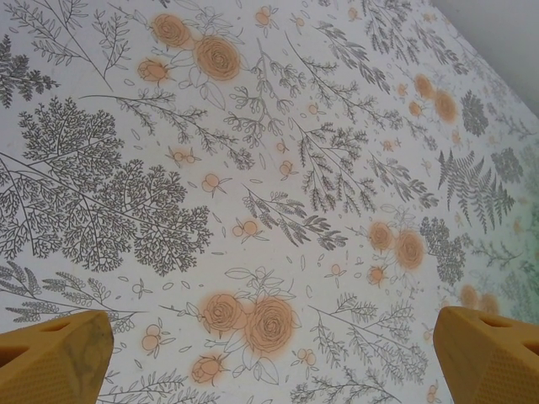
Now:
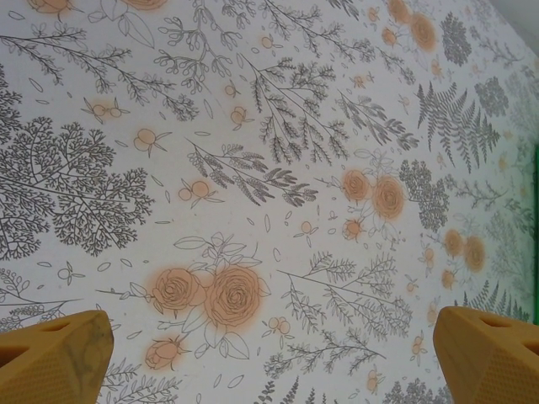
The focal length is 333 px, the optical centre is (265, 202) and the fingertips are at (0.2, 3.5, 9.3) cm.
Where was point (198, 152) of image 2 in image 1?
[251, 196]
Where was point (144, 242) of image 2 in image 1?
[201, 269]
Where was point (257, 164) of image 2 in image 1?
[298, 210]
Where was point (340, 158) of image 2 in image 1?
[368, 211]
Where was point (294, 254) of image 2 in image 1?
[323, 292]
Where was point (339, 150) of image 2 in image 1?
[368, 203]
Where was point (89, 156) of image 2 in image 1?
[167, 193]
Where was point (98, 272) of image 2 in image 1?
[163, 290]
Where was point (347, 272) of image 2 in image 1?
[369, 314]
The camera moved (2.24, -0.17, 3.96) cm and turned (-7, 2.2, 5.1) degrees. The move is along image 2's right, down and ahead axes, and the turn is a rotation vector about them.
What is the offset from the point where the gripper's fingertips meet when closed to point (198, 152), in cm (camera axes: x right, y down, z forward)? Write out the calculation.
Same point in image 1: (251, 196)
Lens distortion: small
Without the rotation = (251, 196) rotated by (7, -2.2, -5.1) degrees = (236, 157)
Disparity in x = 236 - 198 = 38 px
Pixels from centre = 236 - 265 = -29 px
Depth = (focal length * move right - pixels from centre * move ahead) / disparity = (333 * 2.24 - (-29) * 3.96) / 38 = (745.92 - (-114.84)) / 38 = 860.76 / 38 = 22.7 cm
Right of the camera = (x - centre x) * depth / focal length = (198 - 265) * 22.7 / 333 = -4.6 cm
Down from the camera = (y - centre y) * depth / focal length = (152 - 202) * 22.7 / 333 = -3.4 cm
From the fingertips = (right, down, depth) - fingertips = (-4.6, -3.4, 22.7) - (0.2, 3.5, 9.3) = (-4.8, -6.9, 13.4) cm
Between the fingers? no
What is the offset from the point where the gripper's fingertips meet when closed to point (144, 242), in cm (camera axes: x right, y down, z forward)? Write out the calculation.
Same point in image 1: (201, 269)
Lens distortion: small
Without the rotation = (201, 269) rotated by (7, -2.2, -5.1) degrees = (193, 234)
Disparity in x = 193 - 144 = 49 px
Pixels from centre = 193 - 265 = -72 px
Depth = (focal length * move right - pixels from centre * move ahead) / disparity = (333 * 2.24 - (-72) * 3.96) / 49 = (745.92 - (-285.12)) / 49 = 1031.04 / 49 = 21.0 cm
Right of the camera = (x - centre x) * depth / focal length = (144 - 265) * 21.0 / 333 = -7.6 cm
Down from the camera = (y - centre y) * depth / focal length = (242 - 202) * 21.0 / 333 = 2.5 cm
From the fingertips = (right, down, depth) - fingertips = (-7.6, 2.5, 21.0) - (0.2, 3.5, 9.3) = (-7.8, -1.0, 11.7) cm
Between the fingers? no
